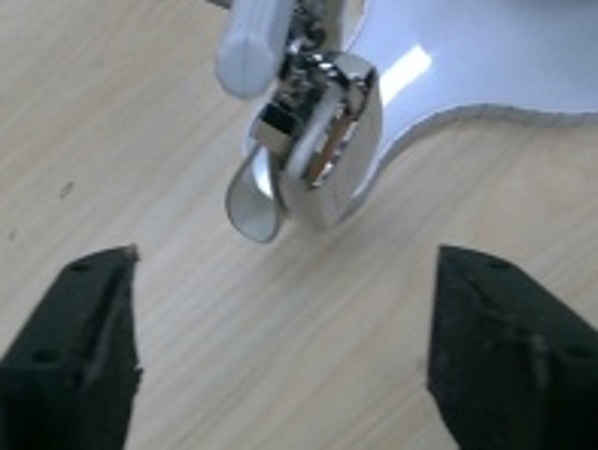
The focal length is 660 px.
<question>Has the spot at (280, 345) got more than 500 mm of space between it and the camera? Answer yes or no.</question>
<answer>No.</answer>
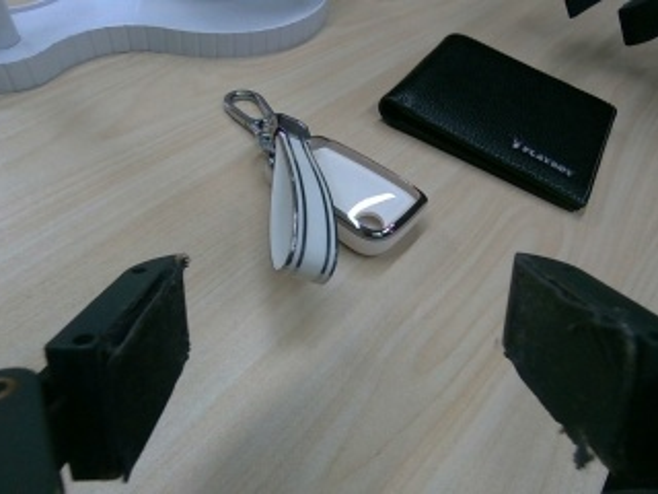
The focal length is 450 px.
<question>Has the key fob located at (371, 200) got more than 400 mm of space between it and the camera? Answer yes or no.</question>
<answer>No.</answer>
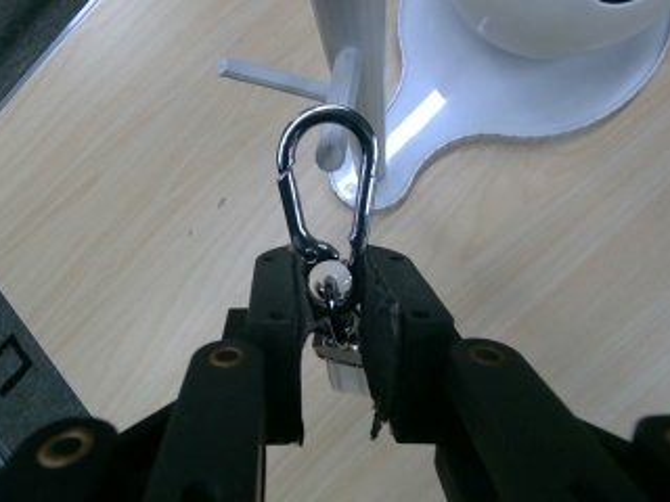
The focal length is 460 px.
<question>Has the spot at (185, 189) got more than 830 mm of space between it and the camera? Answer yes or no.</question>
<answer>No.</answer>
